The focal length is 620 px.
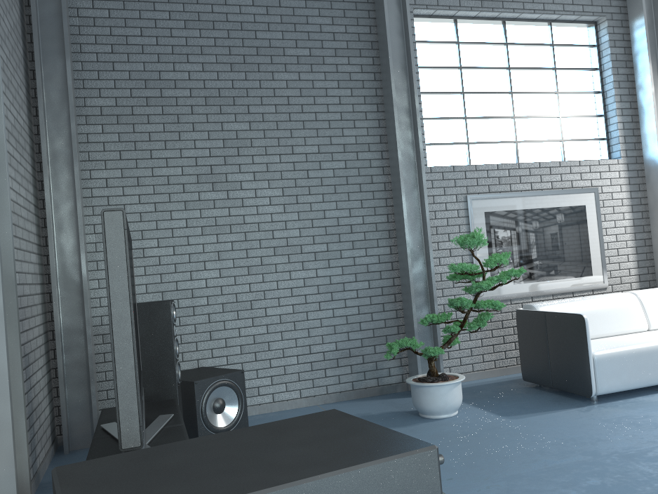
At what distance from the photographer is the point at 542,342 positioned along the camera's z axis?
16.4 feet

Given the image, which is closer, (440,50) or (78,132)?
(78,132)

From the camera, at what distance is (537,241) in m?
6.02

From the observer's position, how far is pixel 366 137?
5.58 meters

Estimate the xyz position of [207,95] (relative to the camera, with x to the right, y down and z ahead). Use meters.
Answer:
(-1.02, -1.26, 5.19)

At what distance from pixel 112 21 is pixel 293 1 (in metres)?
1.54

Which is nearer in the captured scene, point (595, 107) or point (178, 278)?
point (178, 278)

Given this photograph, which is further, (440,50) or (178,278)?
(440,50)

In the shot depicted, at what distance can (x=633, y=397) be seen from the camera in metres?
4.62

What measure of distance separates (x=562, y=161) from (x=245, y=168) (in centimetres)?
330

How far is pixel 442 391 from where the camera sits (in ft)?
14.7

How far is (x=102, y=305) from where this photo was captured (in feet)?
16.0

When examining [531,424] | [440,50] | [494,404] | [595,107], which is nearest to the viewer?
[531,424]

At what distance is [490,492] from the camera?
305 cm

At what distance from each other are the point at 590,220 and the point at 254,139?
3.44 metres

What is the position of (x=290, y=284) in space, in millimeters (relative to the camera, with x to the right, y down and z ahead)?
(-332, 320, 5308)

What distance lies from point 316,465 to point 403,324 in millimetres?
5246

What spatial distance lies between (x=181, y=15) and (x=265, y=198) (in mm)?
1665

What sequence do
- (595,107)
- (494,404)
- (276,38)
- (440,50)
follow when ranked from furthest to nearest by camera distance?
(595,107) > (440,50) > (276,38) > (494,404)

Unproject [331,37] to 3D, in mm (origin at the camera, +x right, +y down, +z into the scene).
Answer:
(22, -1866, 5538)

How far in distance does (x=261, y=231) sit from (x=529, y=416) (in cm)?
254

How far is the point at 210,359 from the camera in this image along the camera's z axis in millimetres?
5086

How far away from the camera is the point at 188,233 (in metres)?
5.09
